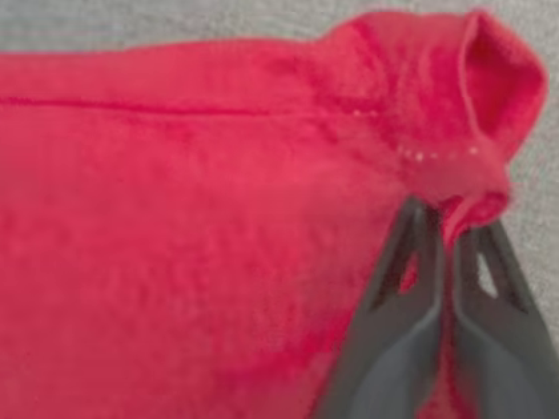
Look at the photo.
[request] How far is the spot at pixel (76, 265) located from the spot at pixel (89, 13) in cm? Roughly is fine.
[reply] Roughly 6 cm
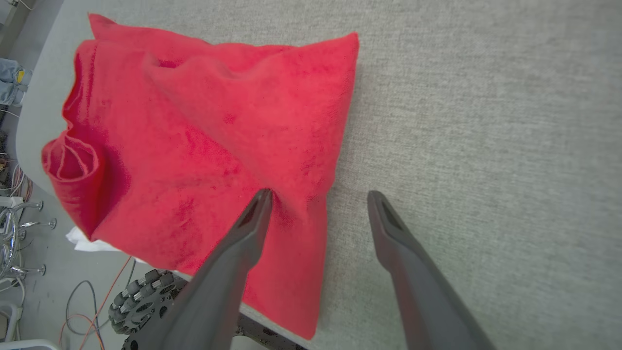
[request] How far is the spot at pixel (300, 144) located from the spot at pixel (142, 50) in cm? Roughly is fine.
[reply] Roughly 14 cm
